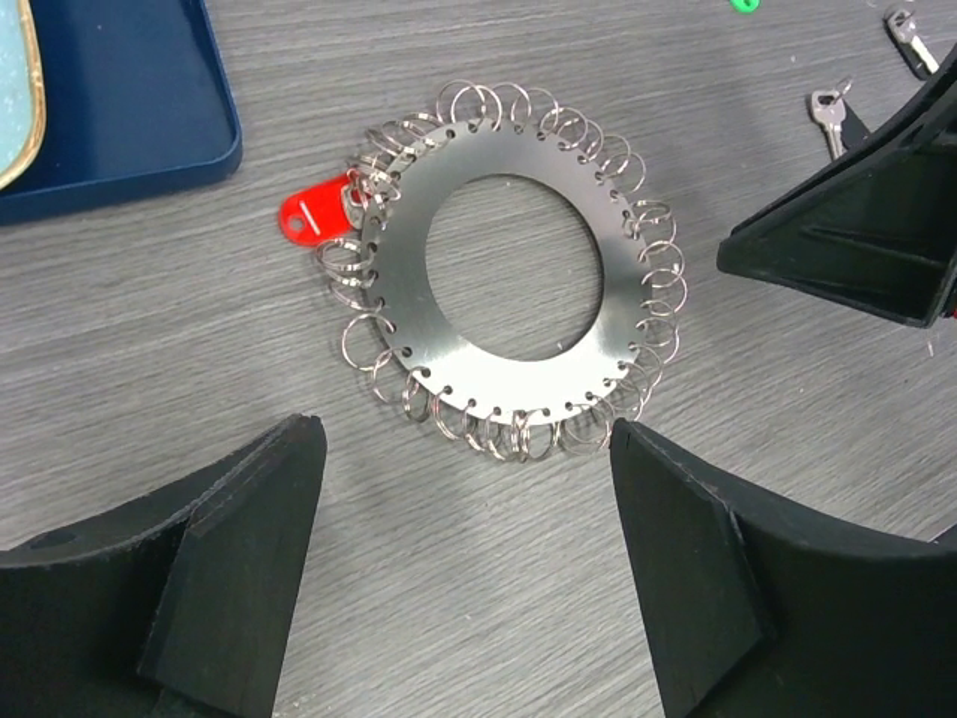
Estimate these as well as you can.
In the frame, are the gripper jaws left or right of the red-tagged key near [314, 217]?
right
Taking the silver key near [908, 33] as the fixed target, in which direction, right or left, must the red-tagged key near [314, 217] travel within the frame?
right
Answer farther or closer: relative to the camera, which way must the silver key near [908, 33] move to reach the red-tagged key near [314, 217]?
closer
Picture-wise, does getting the red-tagged key near [314, 217] to the silver key near [908, 33] require moving it down or up?
up
